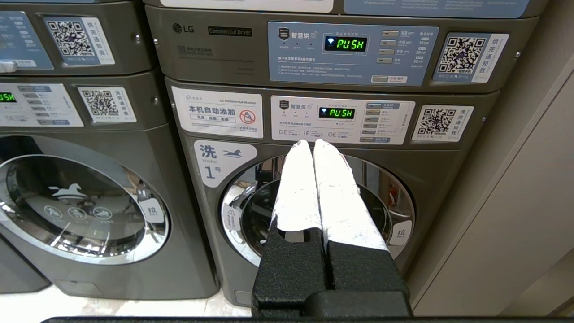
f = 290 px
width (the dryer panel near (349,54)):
10.2 centimetres
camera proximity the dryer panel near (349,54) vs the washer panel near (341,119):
The dryer panel
